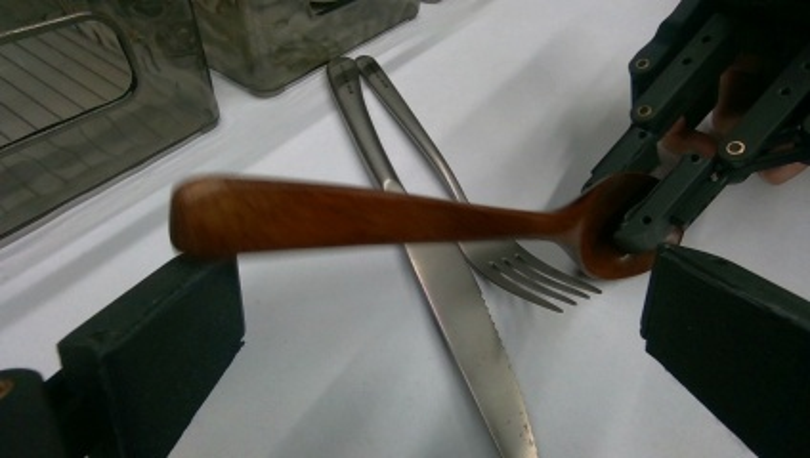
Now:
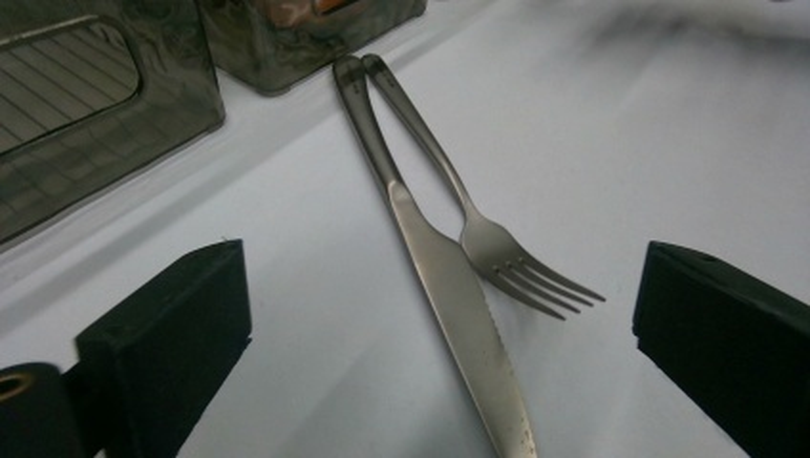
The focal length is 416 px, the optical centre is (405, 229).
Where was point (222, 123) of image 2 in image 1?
[216, 123]
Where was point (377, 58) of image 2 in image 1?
[370, 59]
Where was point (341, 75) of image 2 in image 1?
[334, 76]
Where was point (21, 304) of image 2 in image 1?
[12, 305]
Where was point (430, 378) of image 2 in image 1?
[428, 374]
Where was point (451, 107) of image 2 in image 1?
[445, 107]
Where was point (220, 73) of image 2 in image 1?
[214, 75]
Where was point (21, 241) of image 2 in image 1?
[12, 242]
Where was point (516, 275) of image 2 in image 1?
[514, 272]
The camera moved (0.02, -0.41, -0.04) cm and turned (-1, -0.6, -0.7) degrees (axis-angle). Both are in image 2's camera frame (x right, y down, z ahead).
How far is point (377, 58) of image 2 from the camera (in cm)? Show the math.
In image 1: (370, 59)
Lens distortion: small
Without the rotation = (370, 59) rotated by (1, 0.6, 0.7) degrees = (376, 50)
Shift in y = 50 - 58 = -8 px, too small to triangulate
Estimated depth ~ 24.6 cm
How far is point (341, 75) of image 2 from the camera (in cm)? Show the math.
In image 1: (334, 76)
Lens distortion: small
Without the rotation = (334, 76) rotated by (1, 0.6, 0.7) degrees = (340, 67)
Shift in y = 67 - 75 = -8 px, too small to triangulate
Estimated depth ~ 22.9 cm
